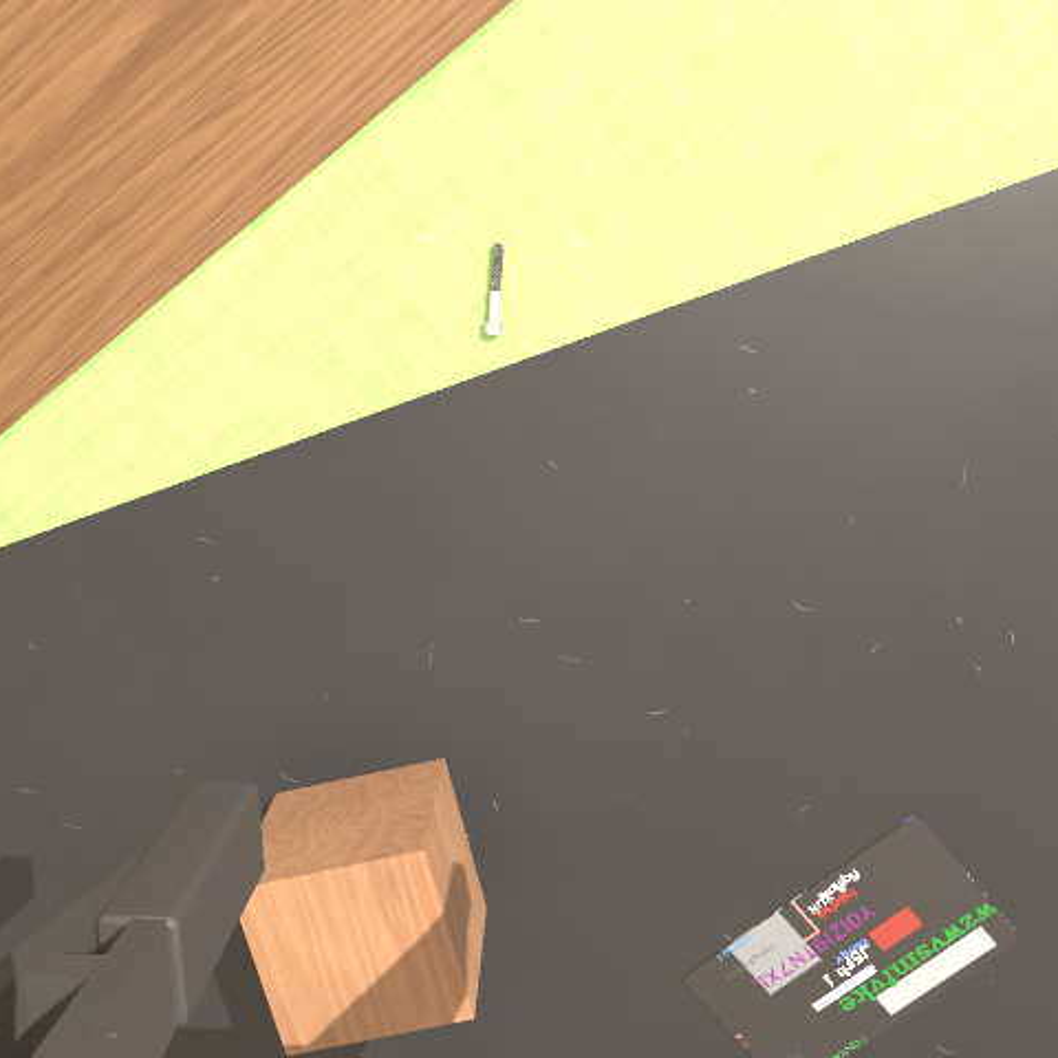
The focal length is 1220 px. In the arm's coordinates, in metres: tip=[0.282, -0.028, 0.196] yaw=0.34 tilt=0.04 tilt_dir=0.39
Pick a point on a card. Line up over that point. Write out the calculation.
Card: at (854, 951)
Going straight down, the gripper lands at: (622, 444)
Error right in the image ≈ 0.071 m
Error up in the image ≈ -0.152 m
Image right, in the arm's axes = (cos(yaw), sin(yaw)) = (cos(0.34), sin(0.34)) = (0.943, 0.333)
Image up, in the arm's axes = (-sin(yaw), cos(yaw)) = (-0.333, 0.943)
Move = error right · image right + error up · image up = 0.071 · (0.943, 0.333) + (-0.152) · (-0.333, 0.943) = (0.118, -0.120) m
New position = tip + move = (0.282, -0.028) + (0.118, -0.120) = (0.400, -0.148) m
Distance to move = √(0.118² + (-0.120)²) = 0.168 m
Lined up to begin with (within 0.02 m)? 0.168 ≥ 0.02, so no
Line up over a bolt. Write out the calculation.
Bolt: at (494, 294)
Going straight down, the gripper lands at: (622, 444)
Error right in the image ≈ -0.033 m
Error up in the image ≈ 0.039 m
Image right, in the arm's axes = (cos(yaw), sin(yaw)) = (cos(0.34), sin(0.34)) = (0.943, 0.333)
Image up, in the arm's axes = (-sin(yaw), cos(yaw)) = (-0.333, 0.943)
Move = error right · image right + error up · image up = -0.033 · (0.943, 0.333) + 0.039 · (-0.333, 0.943) = (-0.044, 0.026) m
New position = tip + move = (0.282, -0.028) + (-0.044, 0.026) = (0.238, -0.002) m
Distance to move = √((-0.044)² + 0.026²) = 0.051 m
Lined up to begin with (within 0.02 m)? 0.051 ≥ 0.02, so no
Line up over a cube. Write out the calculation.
Cube: at (366, 909)
Going straight down, the gripper lands at: (622, 444)
Error right in the image ≈ -0.063 m
Error up in the image ≈ -0.107 m
Image right, in the arm's axes = (cos(yaw), sin(yaw)) = (cos(0.34), sin(0.34)) = (0.943, 0.333)
Image up, in the arm's axes = (-sin(yaw), cos(yaw)) = (-0.333, 0.943)
Move = error right · image right + error up · image up = -0.063 · (0.943, 0.333) + (-0.107) · (-0.333, 0.943) = (-0.024, -0.122) m
New position = tip + move = (0.282, -0.028) + (-0.024, -0.122) = (0.258, -0.150) m
Distance to move = √((-0.024)² + (-0.122)²) = 0.124 m
Lined up to begin with (within 0.02 m)? 0.124 ≥ 0.02, so no
